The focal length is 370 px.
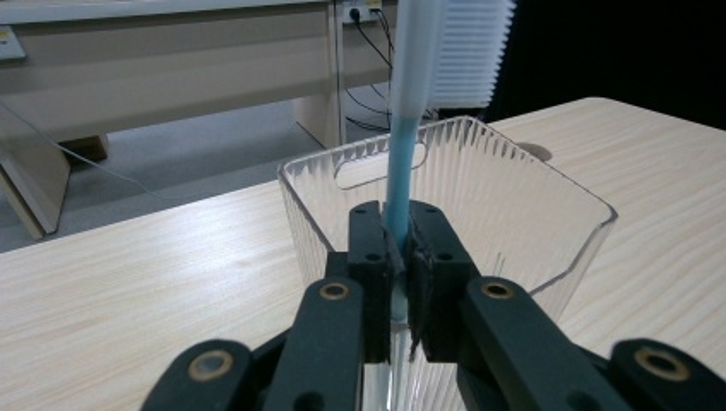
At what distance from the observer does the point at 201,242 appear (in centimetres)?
29.1

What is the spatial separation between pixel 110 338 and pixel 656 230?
0.40 m

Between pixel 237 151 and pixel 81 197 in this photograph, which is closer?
pixel 81 197

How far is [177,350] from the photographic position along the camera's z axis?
0.21 m

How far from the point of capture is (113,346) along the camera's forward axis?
0.705ft

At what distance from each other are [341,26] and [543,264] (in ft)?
4.69

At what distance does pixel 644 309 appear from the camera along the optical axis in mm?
234

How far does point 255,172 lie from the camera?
1.68 m

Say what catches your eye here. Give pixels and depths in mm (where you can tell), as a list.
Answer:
- clear ribbed plastic container [514, 172]
- blue handle [399, 172]: 90 mm

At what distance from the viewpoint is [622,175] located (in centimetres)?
37.1

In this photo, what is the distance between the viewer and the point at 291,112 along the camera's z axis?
2.24m

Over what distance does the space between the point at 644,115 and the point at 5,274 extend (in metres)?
0.70

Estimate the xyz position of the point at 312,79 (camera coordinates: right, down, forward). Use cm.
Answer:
(-20.3, -50.5, 148.7)

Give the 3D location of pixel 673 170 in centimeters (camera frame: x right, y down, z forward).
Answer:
(31.9, -3.6, 37.8)

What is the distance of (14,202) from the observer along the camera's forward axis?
4.016 ft

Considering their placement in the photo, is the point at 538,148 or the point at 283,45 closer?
the point at 538,148

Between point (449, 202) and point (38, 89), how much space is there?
1.40m

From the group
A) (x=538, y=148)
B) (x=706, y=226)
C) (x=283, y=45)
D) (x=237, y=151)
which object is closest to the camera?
(x=706, y=226)
